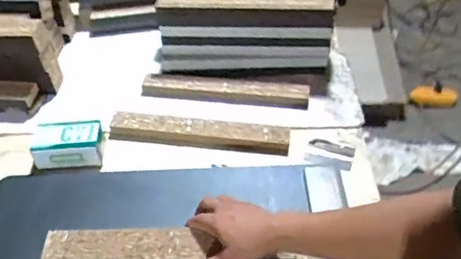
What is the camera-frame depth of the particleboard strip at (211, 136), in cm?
78.2
